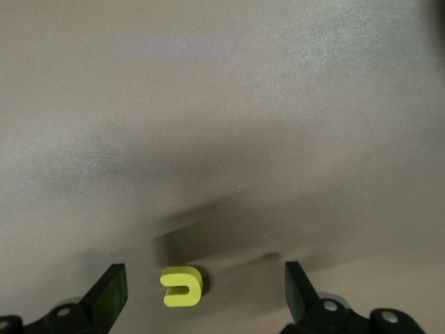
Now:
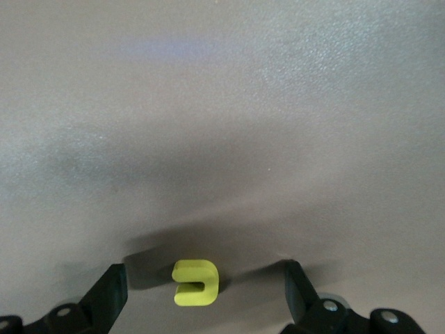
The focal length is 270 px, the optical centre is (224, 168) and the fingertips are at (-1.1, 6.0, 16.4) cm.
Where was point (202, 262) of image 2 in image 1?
[186, 269]
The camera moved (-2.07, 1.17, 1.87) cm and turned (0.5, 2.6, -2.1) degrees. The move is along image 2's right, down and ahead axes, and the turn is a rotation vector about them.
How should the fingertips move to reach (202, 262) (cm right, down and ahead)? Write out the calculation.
Same point in image 1: (186, 269)
Lens distortion: small
Corrected for the turn = (186, 269) rotated by (-0.5, -2.6, 2.1) degrees = (169, 271)
Shift in x = 169 − 202 = -33 px
Pixels from centre = 169 − 224 = -55 px
Depth = (focal length × move right − pixels from centre × move ahead) / shift = (270 × (-2.07) − (-55) × 1.87) / (-33) = (-558.9 − (-102.85)) / (-33) = -456.05 / (-33) = 13.8 cm
Right of the camera = (x − centre x) × depth / focal length = (202 − 224) × 13.8 / 270 = -1.1 cm
Down from the camera = (y − centre y) × depth / focal length = (262 − 168) × 13.8 / 270 = 4.8 cm
From the fingertips = (right, down, depth) − fingertips = (-1.1, 4.8, 13.8) − (-1.1, 6.0, 16.4) = (0.0, -1.2, -2.6) cm
Between the fingers? maybe
